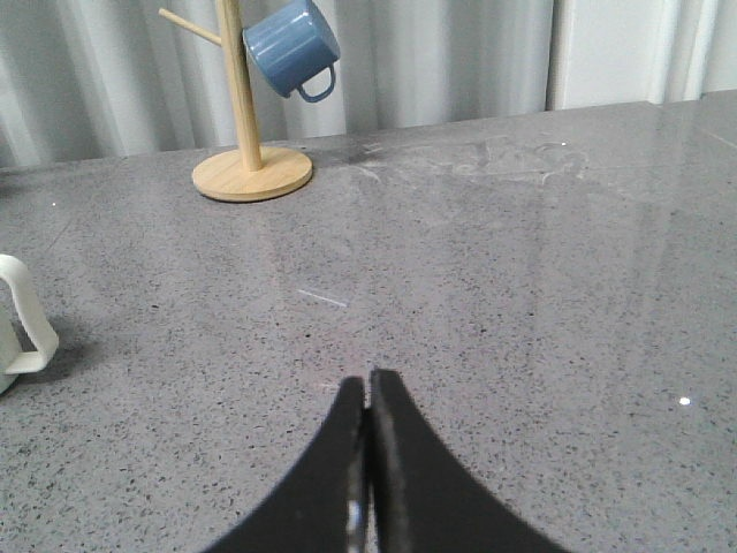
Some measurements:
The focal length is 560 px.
Question: Does the cup at <293, 45> appear on the right-hand side relative to the gripper?
Answer: no

Question: How far do you have to raise or lower the gripper, in its own frame, to point straight at the cup at <293, 45>?
Answer: Offset is 3.0 inches up.

Question: fingertips to the cup at <293, 45>, forward component along the approach axis only?
Answer: About 17.2 inches.

